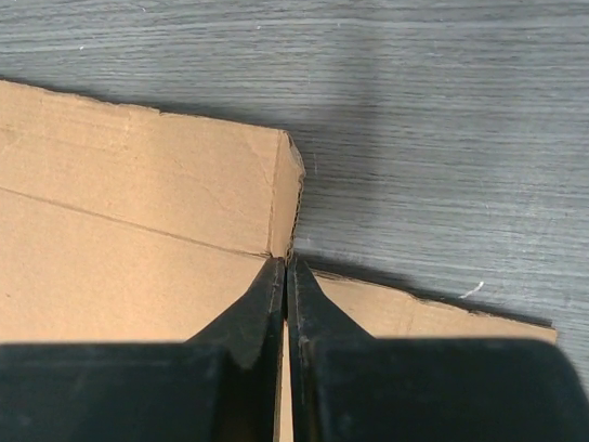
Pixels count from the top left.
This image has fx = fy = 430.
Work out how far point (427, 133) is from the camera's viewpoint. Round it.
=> 17 centimeters
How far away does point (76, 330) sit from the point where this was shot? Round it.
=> 25 centimeters
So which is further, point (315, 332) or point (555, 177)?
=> point (555, 177)
